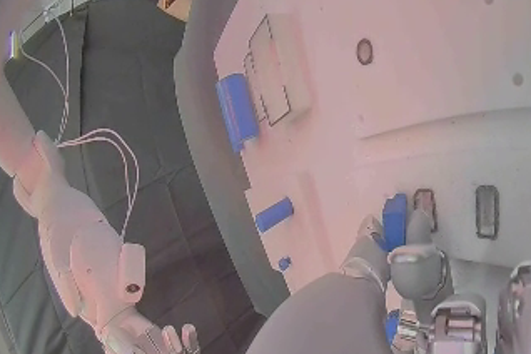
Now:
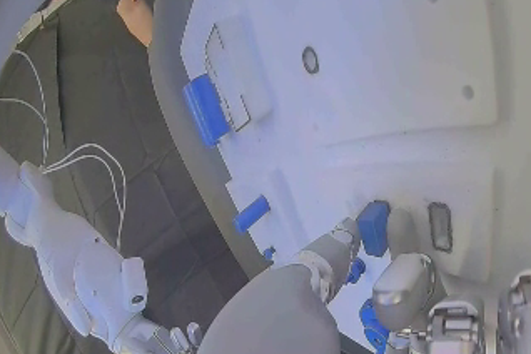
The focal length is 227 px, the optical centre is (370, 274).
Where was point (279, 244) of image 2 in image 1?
[298, 253]
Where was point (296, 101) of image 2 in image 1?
[341, 93]
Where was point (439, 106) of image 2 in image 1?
[491, 91]
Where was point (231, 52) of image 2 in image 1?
[278, 43]
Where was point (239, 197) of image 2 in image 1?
[258, 203]
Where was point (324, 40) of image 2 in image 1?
[382, 34]
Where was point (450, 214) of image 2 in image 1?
[497, 197]
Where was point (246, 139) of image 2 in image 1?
[274, 141]
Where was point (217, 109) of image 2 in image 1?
[249, 108]
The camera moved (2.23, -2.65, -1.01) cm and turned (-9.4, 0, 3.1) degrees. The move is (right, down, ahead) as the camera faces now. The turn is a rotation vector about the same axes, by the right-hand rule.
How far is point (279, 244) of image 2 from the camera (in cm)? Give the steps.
Match in image 1: (298, 253)
Lens distortion: small
Corrected for the turn = (298, 253) rotated by (9.4, 0, -3.1) degrees = (294, 219)
Shift in y = 219 - 244 = -25 px
Pixels from centre = 219 - 274 = -55 px
Depth = (focal length * move down - pixels from centre * move ahead) / shift = (227 * (-2.65) - (-55) * (-1.01)) / (-25) = (-601.55 - 55.55) / (-25) = -657.1 / (-25) = 26.3 cm
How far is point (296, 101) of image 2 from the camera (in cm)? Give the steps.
Match in image 1: (341, 93)
Lens distortion: too large to triangulate
Depth ≈ 12.5 cm
